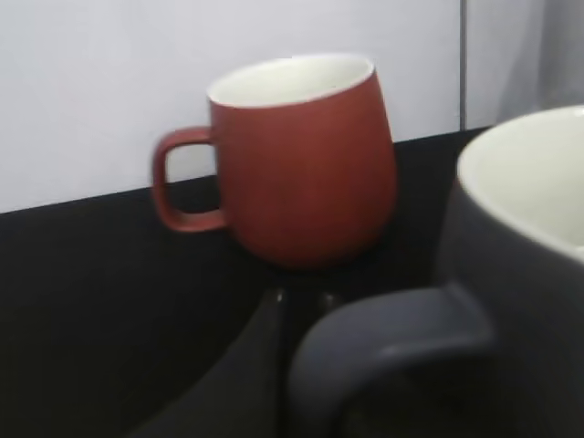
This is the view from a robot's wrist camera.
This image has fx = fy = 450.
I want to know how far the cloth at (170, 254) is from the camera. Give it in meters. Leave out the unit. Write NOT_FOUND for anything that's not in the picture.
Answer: NOT_FOUND
What's the range from the camera to the point at (459, 93), in meters? Leave out the unit.
Answer: 0.304
From the camera's point of view, is the point at (4, 295) or the maroon mug at (305, 164) farther away? Write NOT_FOUND for anything that's not in the picture.
Answer: point at (4, 295)
How far off is the point at (377, 172) from whoever took this picture, in meters? Leave out the unit.
Answer: 0.195
